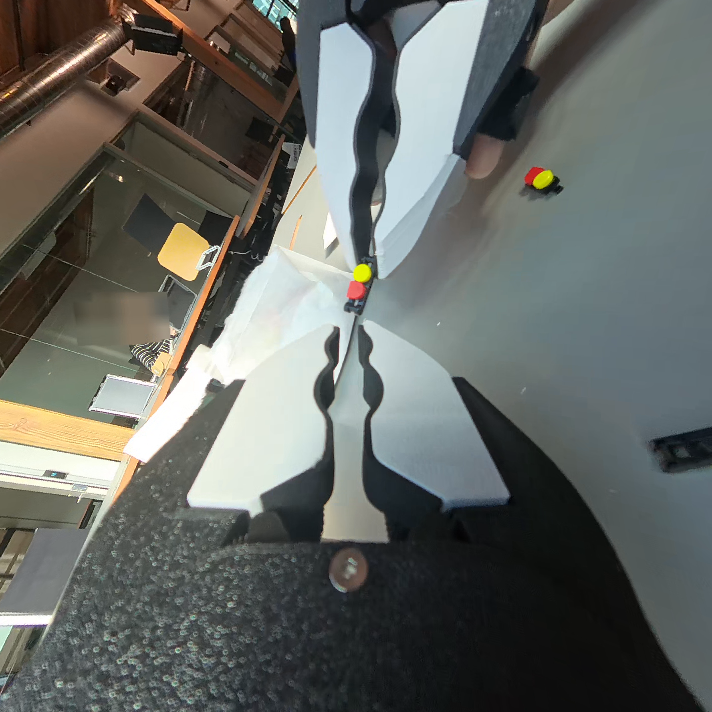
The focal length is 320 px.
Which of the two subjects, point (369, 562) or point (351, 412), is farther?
point (351, 412)

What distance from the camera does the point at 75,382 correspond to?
10.209 feet

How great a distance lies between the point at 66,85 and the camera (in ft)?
10.528

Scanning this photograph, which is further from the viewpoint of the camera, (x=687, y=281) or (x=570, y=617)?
(x=687, y=281)

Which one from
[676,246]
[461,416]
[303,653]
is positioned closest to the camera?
[303,653]

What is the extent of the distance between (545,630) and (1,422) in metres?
2.624

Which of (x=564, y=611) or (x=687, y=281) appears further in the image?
(x=687, y=281)

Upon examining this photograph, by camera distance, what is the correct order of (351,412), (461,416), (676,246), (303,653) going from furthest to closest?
(351,412)
(676,246)
(461,416)
(303,653)

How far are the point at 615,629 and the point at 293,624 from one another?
4.6 cm

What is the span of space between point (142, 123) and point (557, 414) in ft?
22.094

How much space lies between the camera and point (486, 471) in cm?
7.0

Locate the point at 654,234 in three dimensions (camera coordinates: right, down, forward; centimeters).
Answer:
(10.3, -4.2, 11.2)

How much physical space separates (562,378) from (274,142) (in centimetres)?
485.1

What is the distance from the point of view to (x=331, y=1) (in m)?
0.118

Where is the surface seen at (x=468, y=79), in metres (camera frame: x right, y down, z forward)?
(0.036, -0.089, 0.102)

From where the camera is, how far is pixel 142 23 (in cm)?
204.9

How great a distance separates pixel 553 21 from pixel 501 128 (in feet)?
0.560

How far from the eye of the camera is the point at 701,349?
92 millimetres

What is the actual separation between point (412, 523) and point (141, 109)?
6688 millimetres

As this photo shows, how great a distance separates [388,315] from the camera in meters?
0.231

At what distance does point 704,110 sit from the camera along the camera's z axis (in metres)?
0.114

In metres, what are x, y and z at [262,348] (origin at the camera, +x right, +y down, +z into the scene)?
(-0.068, -0.006, 0.232)

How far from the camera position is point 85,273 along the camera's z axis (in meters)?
3.530
